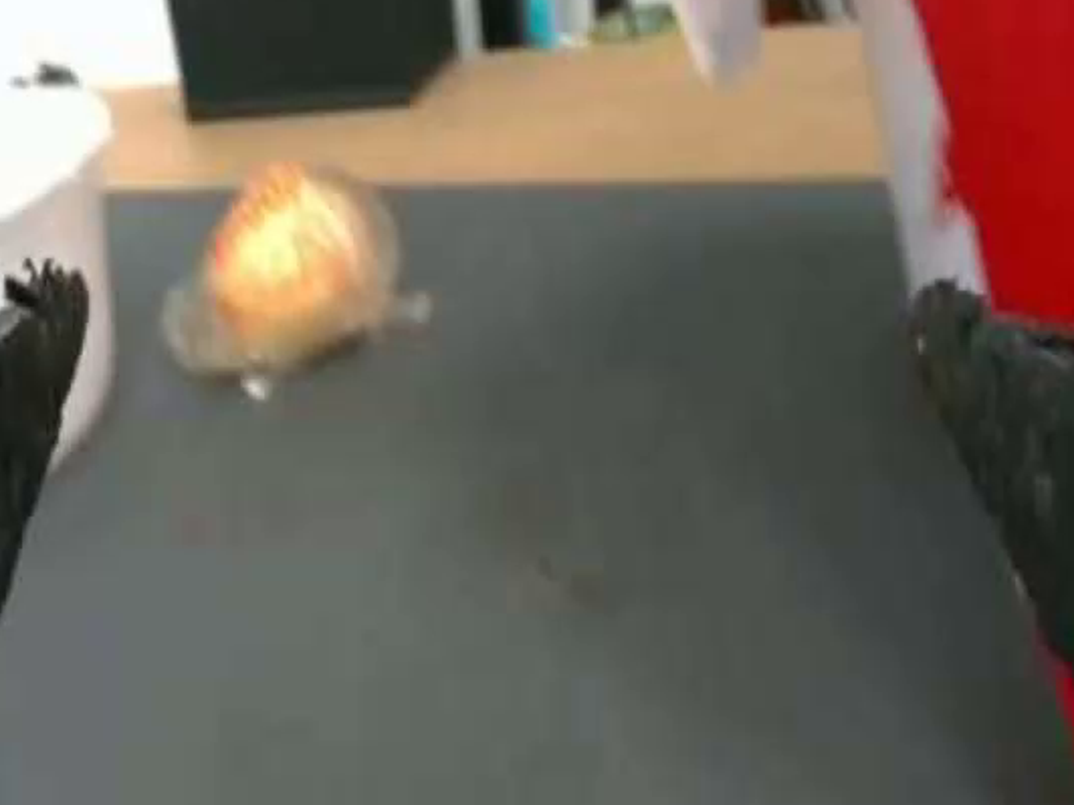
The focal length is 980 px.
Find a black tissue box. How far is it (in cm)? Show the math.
Position in the image: (332, 21)
Edges: (175, 42), (451, 0)
Size in the image = √((451 - 175)² + (42 - 0)²) = 279 px
Actual size ≈ 22.1 cm
Depth = focal length · actual size / size in the image = 980 · 22.1 / 279 = 77.6 cm
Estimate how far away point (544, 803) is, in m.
0.248
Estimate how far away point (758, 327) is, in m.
0.401
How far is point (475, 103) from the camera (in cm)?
70.5
